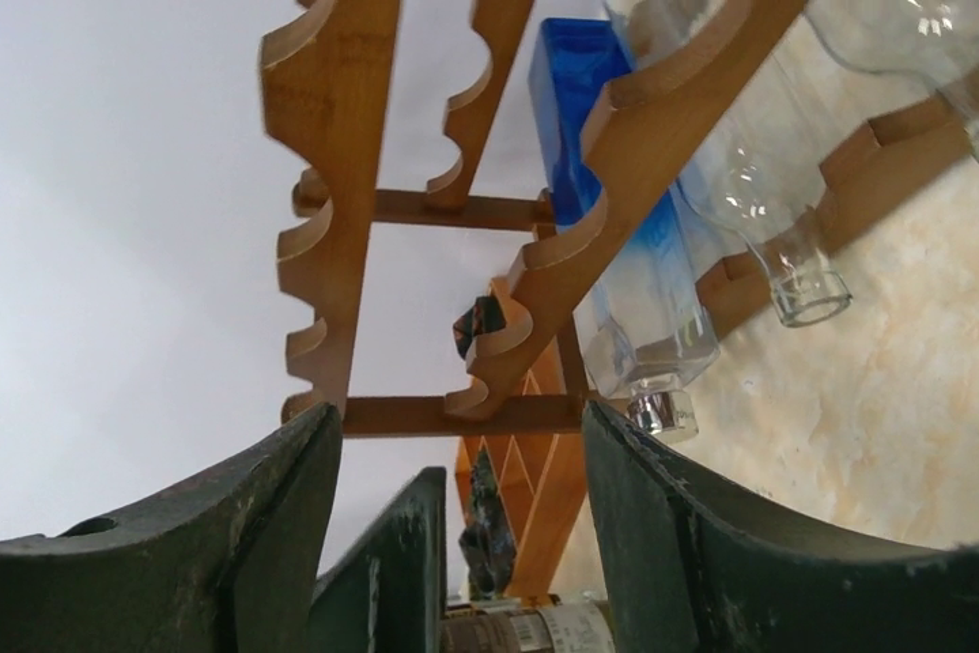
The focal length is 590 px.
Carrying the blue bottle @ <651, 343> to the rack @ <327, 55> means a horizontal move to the left in the frame.
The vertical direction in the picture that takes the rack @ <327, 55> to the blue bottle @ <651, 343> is down.
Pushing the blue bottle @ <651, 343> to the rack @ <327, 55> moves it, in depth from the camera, closer
